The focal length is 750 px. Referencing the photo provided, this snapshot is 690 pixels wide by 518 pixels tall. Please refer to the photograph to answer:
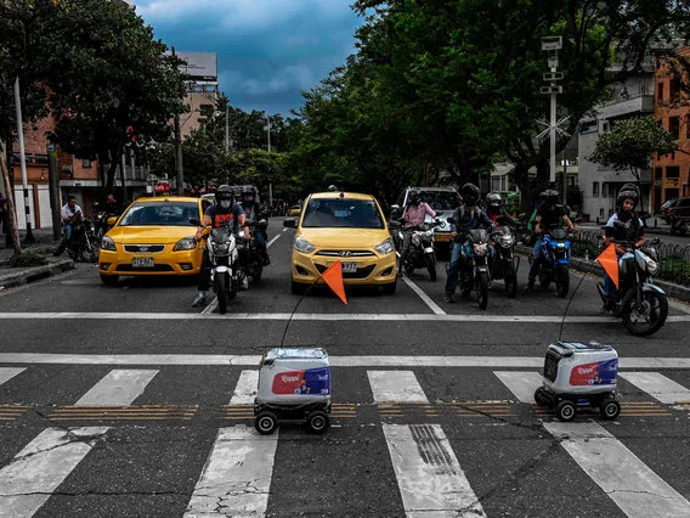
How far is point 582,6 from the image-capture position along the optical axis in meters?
26.6

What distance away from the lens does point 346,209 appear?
553 inches

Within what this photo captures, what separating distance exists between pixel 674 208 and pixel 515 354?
34.3 metres

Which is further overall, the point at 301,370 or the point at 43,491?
the point at 301,370

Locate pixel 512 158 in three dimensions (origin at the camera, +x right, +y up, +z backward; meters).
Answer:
(6.29, 3.77, -28.11)

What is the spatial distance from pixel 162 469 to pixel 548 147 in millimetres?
22999

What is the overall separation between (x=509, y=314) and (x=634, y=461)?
20.2ft

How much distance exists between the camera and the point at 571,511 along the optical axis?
13.9ft

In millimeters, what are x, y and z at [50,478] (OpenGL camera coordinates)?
(-1848, -1376, -4742)

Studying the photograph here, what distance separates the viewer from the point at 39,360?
8099mm

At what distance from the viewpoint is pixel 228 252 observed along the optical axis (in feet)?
36.8

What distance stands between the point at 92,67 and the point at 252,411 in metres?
22.3

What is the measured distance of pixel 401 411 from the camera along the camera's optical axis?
616 cm

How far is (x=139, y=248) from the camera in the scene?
45.5 feet

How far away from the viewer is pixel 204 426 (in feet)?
19.0

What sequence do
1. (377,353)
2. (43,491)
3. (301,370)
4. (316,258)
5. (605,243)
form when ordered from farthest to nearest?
1. (316,258)
2. (605,243)
3. (377,353)
4. (301,370)
5. (43,491)

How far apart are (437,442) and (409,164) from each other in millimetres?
36979

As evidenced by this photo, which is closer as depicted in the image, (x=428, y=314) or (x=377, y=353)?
(x=377, y=353)

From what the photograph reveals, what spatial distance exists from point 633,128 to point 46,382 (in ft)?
143

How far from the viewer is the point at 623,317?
949 centimetres

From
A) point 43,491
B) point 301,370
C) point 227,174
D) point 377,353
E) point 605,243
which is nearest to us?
point 43,491

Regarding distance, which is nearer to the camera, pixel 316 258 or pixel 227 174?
pixel 316 258

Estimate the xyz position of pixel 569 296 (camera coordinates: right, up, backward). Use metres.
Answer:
(3.93, -0.65, -13.06)
